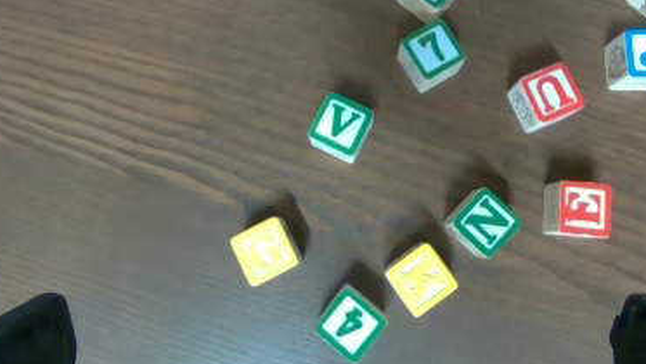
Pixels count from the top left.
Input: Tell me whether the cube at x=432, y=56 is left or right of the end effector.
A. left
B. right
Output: B
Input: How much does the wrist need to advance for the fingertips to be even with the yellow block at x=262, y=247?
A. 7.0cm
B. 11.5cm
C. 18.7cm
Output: C
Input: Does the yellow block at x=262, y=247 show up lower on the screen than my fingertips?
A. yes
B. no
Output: B
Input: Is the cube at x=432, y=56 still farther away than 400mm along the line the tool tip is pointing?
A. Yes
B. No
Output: B
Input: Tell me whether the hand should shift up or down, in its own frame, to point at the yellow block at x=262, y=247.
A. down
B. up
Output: A
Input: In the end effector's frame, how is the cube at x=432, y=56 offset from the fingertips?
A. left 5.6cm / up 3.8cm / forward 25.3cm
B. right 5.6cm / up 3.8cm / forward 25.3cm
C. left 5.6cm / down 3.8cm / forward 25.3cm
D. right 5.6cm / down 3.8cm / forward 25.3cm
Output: D
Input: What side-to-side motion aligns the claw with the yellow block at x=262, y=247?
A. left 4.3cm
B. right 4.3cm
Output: A
